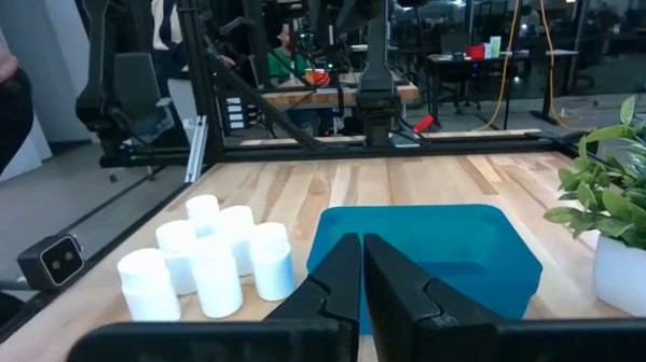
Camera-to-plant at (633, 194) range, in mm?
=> roughly 277 mm
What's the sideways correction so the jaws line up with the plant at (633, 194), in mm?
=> 228 mm to the right
